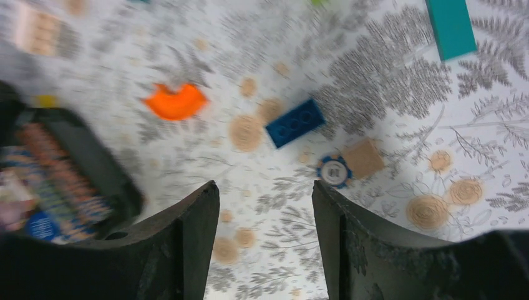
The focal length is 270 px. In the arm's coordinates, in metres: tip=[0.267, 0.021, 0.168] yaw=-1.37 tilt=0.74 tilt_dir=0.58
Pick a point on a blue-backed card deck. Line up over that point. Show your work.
Blue-backed card deck: pixel (302, 120)
Going straight down, the gripper lands at: (315, 140)
Gap right in the image: about -0.013 m
Gap up in the image: about 0.024 m
Image right, in the arm's axes = (cos(yaw), sin(yaw)) = (cos(-1.37), sin(-1.37)) = (0.199, -0.980)
Image up, in the arm's axes = (-sin(yaw), cos(yaw)) = (0.980, 0.199)
Move = gap right * image right + gap up * image up = -0.013 * (0.199, -0.980) + 0.024 * (0.980, 0.199) = (0.021, 0.018) m
Target = tip + move = (0.267, 0.021) + (0.021, 0.018) = (0.288, 0.039) m
Distance to move = sqrt(0.021^2 + 0.018^2) = 0.028 m
Lined up already (within 0.02 m)? 0.028 >= 0.02, so no
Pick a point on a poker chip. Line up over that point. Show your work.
Poker chip: pixel (335, 173)
Going straight down, the gripper lands at: (315, 140)
Gap right in the image: about 0.023 m
Gap up in the image: about -0.036 m
Image right, in the arm's axes = (cos(yaw), sin(yaw)) = (cos(-1.37), sin(-1.37)) = (0.199, -0.980)
Image up, in the arm's axes = (-sin(yaw), cos(yaw)) = (0.980, 0.199)
Move = gap right * image right + gap up * image up = 0.023 * (0.199, -0.980) + (-0.036) * (0.980, 0.199) = (-0.031, -0.030) m
Target = tip + move = (0.267, 0.021) + (-0.031, -0.030) = (0.236, -0.009) m
Distance to move = sqrt((-0.031)^2 + (-0.030)^2) = 0.043 m
Lined up already (within 0.02 m)? 0.043 >= 0.02, so no
